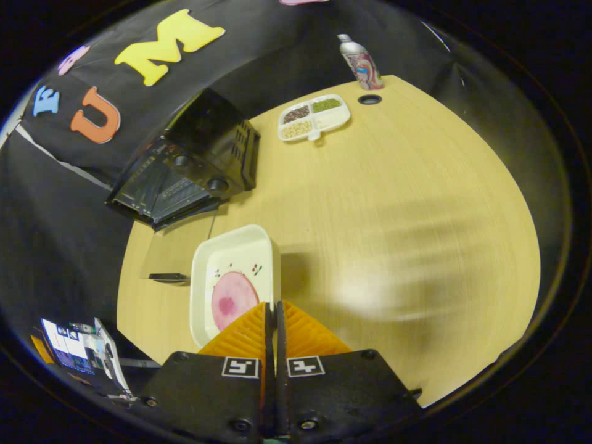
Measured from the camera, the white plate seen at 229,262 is 21.1 cm away.
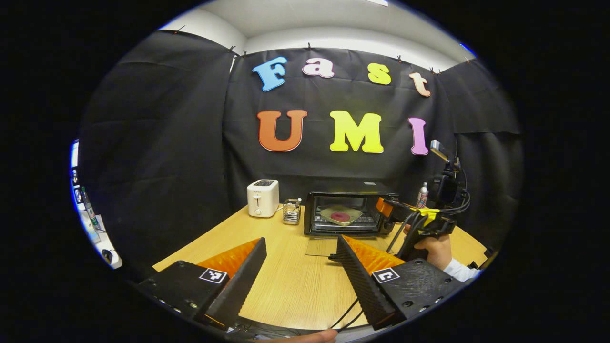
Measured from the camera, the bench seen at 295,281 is 27.8 cm away.
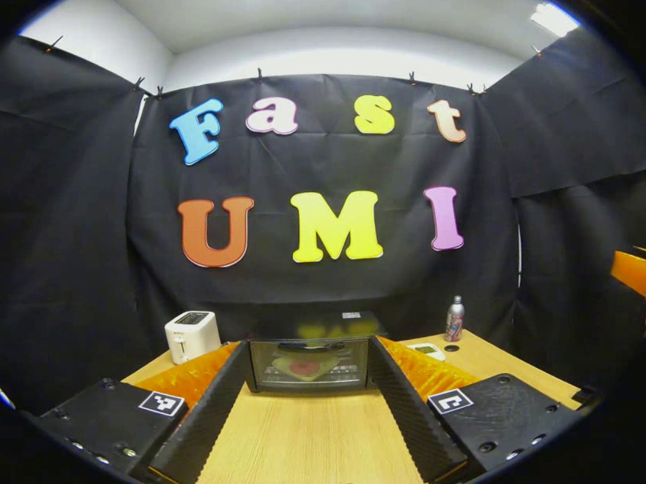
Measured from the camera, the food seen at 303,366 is 50.3 cm away.
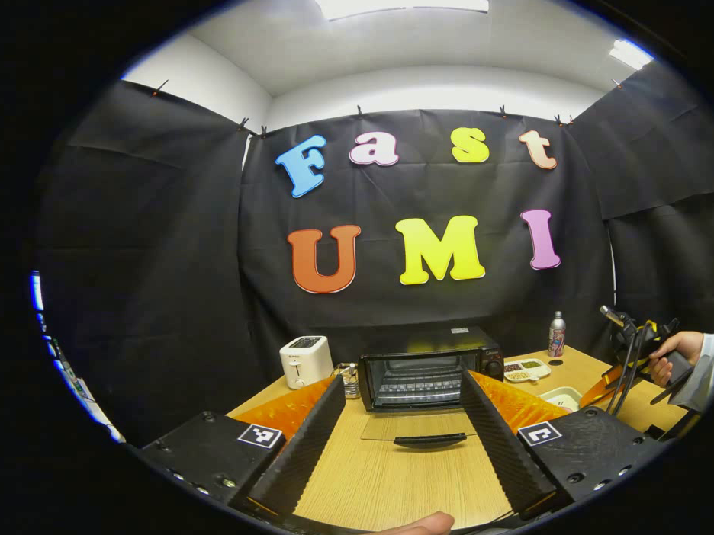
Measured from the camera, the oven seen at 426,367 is 65.2 cm away.
